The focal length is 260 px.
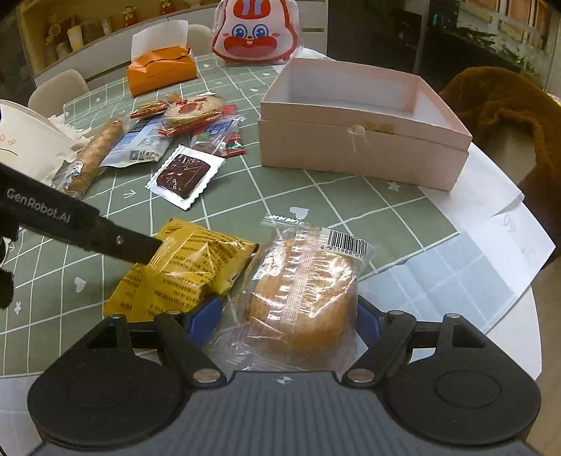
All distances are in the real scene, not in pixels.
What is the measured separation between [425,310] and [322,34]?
158.1 centimetres

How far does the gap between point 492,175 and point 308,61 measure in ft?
0.981

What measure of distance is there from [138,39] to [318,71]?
1.417ft

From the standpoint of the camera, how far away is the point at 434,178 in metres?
0.224

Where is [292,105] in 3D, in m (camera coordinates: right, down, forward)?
(0.007, -0.110, 0.199)

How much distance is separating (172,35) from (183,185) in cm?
45.9

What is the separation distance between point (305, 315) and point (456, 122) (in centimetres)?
24.4

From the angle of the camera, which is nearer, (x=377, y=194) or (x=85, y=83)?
(x=377, y=194)

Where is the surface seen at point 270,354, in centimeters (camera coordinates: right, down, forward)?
(-0.6, 5.4, 11.1)

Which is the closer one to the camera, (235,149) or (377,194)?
(377,194)

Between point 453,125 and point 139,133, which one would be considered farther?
point 139,133

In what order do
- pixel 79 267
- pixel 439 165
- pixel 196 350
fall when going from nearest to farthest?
pixel 196 350
pixel 79 267
pixel 439 165

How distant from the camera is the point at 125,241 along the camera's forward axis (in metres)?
0.125

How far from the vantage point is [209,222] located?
0.209 m

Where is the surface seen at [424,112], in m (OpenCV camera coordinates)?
(0.192, -0.170, 0.291)

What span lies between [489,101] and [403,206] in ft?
1.888

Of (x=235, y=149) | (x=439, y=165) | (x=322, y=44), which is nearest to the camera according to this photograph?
(x=439, y=165)

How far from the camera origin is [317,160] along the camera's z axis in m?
0.237

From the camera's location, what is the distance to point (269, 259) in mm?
134

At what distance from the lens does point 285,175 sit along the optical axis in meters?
0.243

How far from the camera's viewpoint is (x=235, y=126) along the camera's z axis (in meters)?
0.282

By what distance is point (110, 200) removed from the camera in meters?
0.232

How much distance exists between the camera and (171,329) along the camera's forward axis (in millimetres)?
76
